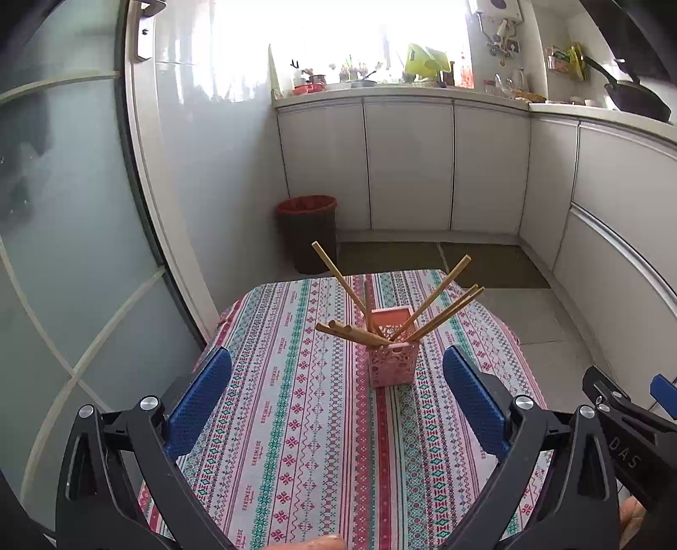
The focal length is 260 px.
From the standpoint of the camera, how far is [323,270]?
1181mm

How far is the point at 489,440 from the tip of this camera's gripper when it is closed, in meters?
0.09

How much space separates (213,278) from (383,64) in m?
1.65

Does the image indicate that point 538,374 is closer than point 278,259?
Yes

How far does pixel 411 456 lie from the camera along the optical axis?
27.5 cm

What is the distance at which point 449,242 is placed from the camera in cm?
126.9

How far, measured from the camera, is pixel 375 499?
0.23 m

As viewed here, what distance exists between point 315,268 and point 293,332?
2.247 feet

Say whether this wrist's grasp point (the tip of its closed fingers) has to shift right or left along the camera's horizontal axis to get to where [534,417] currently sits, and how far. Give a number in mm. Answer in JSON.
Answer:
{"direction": "right", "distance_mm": 60}

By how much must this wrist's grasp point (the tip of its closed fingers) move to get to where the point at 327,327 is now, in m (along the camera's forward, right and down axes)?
(0.109, -0.010, 0.012)

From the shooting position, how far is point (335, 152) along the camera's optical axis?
110.6 cm

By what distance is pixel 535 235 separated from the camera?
38.22 inches

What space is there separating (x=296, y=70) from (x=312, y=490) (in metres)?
1.83

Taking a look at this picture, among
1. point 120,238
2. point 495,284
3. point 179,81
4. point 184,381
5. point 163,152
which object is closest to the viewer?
point 184,381

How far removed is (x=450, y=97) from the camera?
864mm

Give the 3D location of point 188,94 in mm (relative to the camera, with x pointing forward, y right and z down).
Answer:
(477, -399, -483)

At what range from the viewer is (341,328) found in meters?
0.24

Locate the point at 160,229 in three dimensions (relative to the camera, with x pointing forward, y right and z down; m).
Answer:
(0.369, -0.307, -0.081)

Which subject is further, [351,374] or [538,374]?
[538,374]

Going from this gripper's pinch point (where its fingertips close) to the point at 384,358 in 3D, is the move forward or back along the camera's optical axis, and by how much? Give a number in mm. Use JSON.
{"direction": "forward", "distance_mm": 207}

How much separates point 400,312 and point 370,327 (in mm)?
52

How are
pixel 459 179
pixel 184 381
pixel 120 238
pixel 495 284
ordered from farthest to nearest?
pixel 459 179 > pixel 495 284 > pixel 120 238 > pixel 184 381

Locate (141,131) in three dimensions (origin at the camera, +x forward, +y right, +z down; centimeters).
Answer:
(28.5, -32.3, -23.8)

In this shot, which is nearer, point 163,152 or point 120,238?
point 120,238

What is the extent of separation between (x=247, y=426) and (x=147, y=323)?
238mm

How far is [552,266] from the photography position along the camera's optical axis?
83.3 centimetres

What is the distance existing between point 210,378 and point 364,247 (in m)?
1.26
